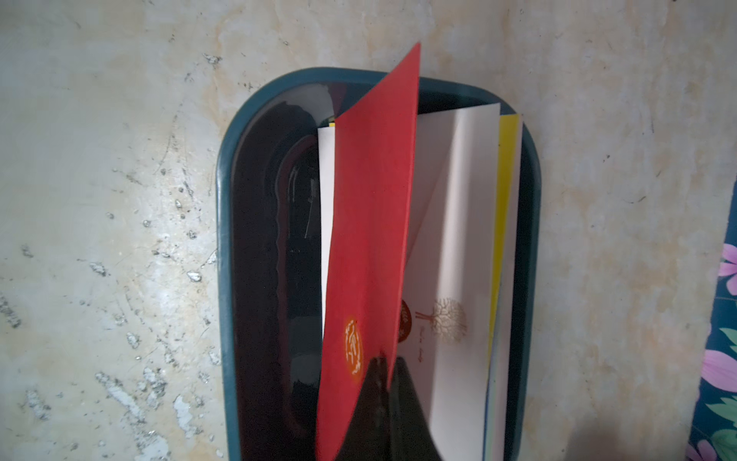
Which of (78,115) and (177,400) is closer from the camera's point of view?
(78,115)

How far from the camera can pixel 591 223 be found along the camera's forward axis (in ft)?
0.804

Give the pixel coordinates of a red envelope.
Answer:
[366, 223]

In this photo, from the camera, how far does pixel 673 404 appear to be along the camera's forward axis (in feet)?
1.006

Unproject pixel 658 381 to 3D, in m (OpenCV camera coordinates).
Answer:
(0.320, 0.168, 0.295)

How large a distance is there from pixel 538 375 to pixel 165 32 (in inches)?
15.04

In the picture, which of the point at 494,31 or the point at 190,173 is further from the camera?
the point at 494,31

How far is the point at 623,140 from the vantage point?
243mm

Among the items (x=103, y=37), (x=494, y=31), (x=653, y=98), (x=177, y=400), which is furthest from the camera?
(x=653, y=98)

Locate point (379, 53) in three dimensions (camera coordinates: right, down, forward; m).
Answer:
(0.000, -0.112, 0.179)

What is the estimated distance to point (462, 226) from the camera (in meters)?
0.121

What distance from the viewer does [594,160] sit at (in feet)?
0.779

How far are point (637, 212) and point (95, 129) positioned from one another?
438 millimetres

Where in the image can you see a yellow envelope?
[509,180]

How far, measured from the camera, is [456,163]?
0.399ft

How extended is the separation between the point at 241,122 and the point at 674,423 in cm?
53.3

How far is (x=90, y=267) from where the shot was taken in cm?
15.3

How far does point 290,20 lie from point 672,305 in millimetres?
451

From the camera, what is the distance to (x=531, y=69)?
21.0 centimetres
